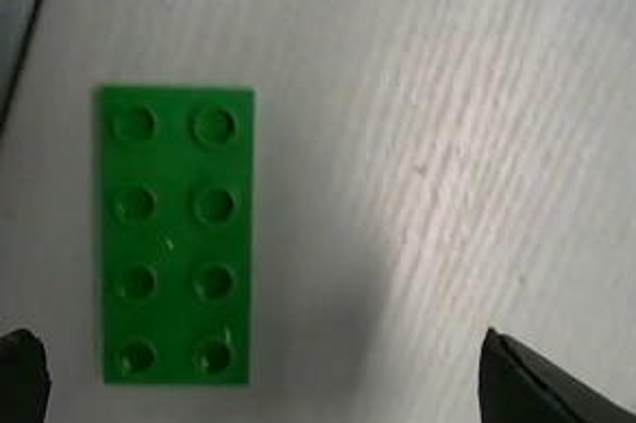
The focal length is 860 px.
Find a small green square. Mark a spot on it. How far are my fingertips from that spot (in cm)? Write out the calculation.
Where the fingertips would meet: pixel (260, 352), depth ≈ 14.9 cm
Small green square: pixel (177, 144), depth ≈ 17.5 cm
Ahead = object depth − fingertip depth = 17.5 − 14.9 = 2.6 cm
Right of the fingertips ≈ -1.8 cm
Down from the fingertips ≈ -3.9 cm
Total distance = √(ahead² + right² + down²) = √(2.6² + (-1.8)² + (-3.9)²) = 5.0 cm
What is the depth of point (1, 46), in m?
0.178
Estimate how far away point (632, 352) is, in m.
0.200
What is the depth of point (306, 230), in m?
0.189
